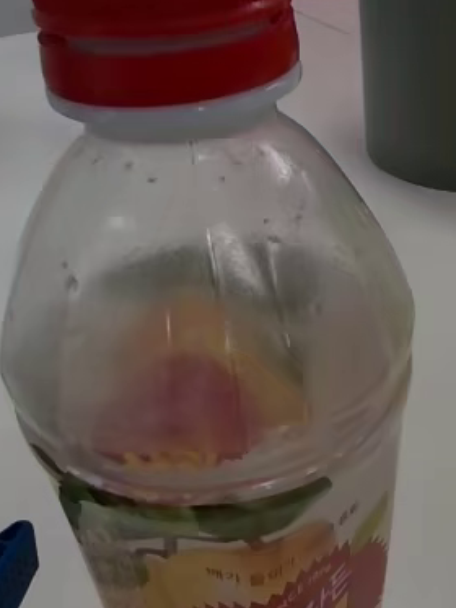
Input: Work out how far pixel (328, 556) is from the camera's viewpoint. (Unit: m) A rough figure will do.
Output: Relative to the camera, pixel (328, 556) sits at a depth of 0.10 metres.
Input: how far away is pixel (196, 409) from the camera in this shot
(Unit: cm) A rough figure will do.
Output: The camera is separated from pixel (196, 409) by 8 centimetres.
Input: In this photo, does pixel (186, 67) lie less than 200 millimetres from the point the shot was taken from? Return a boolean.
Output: true
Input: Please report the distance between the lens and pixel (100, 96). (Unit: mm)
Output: The range from the camera to pixel (100, 96) is 73 millimetres.
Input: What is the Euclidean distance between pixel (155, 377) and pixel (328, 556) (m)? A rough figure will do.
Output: As the crow flies, pixel (155, 377) to pixel (328, 556) is 0.05 metres.
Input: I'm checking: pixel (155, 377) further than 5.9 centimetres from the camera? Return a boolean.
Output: true
